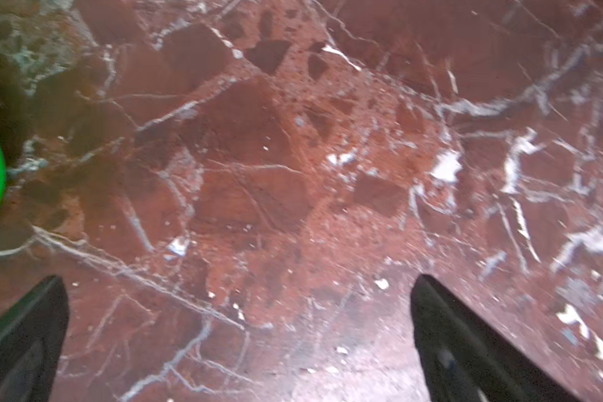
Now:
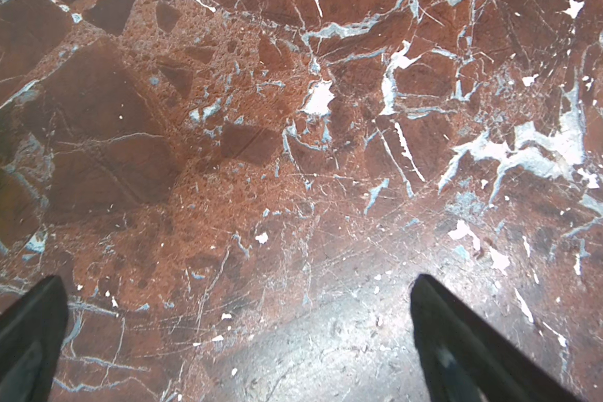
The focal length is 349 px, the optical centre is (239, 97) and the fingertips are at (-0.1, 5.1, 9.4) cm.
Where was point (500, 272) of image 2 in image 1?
out of view
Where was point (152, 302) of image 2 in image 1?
[276, 323]
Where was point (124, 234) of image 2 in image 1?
[257, 254]
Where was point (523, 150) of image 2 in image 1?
out of view
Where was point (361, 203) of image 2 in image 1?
[477, 270]
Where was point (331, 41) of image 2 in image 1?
[462, 116]
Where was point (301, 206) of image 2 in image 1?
[421, 262]
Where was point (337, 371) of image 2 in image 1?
out of view
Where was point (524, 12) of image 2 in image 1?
out of view
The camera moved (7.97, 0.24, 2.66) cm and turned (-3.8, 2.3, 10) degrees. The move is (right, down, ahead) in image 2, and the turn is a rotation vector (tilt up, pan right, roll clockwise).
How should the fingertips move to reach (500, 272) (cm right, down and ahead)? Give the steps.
In image 1: out of view, so can't triangulate
Estimated depth ≈ 18.6 cm
Right of the camera ≈ 14.0 cm
Down from the camera ≈ 8.7 cm
Offset = (right, down, depth) - fingertips = (14.0, 8.7, 18.6) - (-0.1, 5.1, 9.4) = (14.1, 3.6, 9.2) cm
Is that point where the fingertips would close? no
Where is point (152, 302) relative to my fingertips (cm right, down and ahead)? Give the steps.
In image 1: (276, 323)
Lens distortion: small
Corrected for the turn = (276, 323) rotated by (3.8, -2.3, -10) degrees = (296, 282)
Shift in x = 296 - 152 = 144 px
Pixels from centre = 296 - 239 = 57 px
Depth = (focal length * move right - pixels from centre * move ahead) / shift = (349 * 7.97 - 57 * 2.66) / 144 = (2781.53 - 151.62) / 144 = 2629.91 / 144 = 18.3 cm
Right of the camera ≈ -4.5 cm
Down from the camera ≈ 10.0 cm
Offset = (right, down, depth) - fingertips = (-4.5, 10.0, 18.3) - (-0.1, 5.1, 9.4) = (-4.4, 4.9, 8.9) cm
Is that point where the fingertips would close? no
